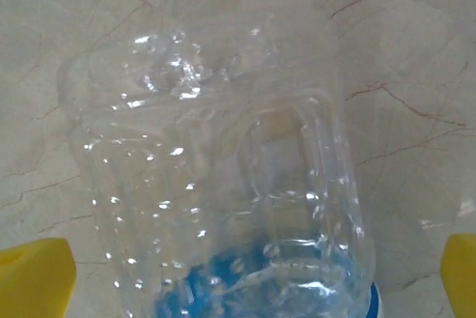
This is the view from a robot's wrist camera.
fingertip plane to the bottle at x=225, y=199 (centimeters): 3.3
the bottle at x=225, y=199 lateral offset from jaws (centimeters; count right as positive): -1.0
